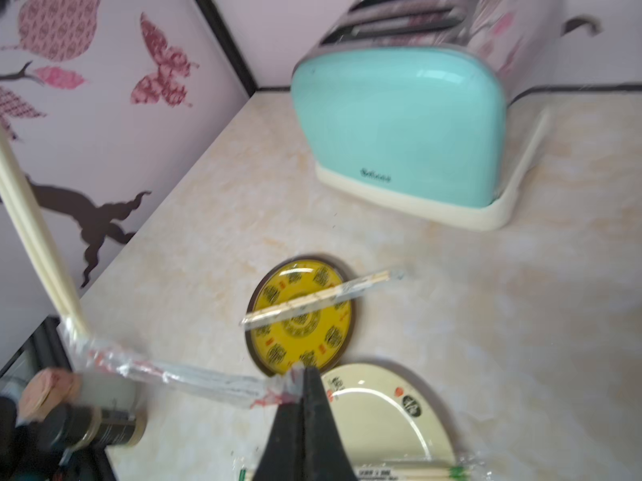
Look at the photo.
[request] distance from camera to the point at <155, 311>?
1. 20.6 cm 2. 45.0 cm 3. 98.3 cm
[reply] 2.
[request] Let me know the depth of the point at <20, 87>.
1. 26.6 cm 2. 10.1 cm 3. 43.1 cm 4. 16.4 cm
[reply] 3.
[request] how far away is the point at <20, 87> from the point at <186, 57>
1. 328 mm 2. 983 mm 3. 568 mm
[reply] 1.
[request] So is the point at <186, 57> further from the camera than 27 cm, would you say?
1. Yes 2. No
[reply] 1.
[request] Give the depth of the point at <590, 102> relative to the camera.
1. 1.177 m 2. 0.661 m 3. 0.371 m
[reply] 3.
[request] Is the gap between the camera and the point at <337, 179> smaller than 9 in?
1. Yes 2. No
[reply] 2.
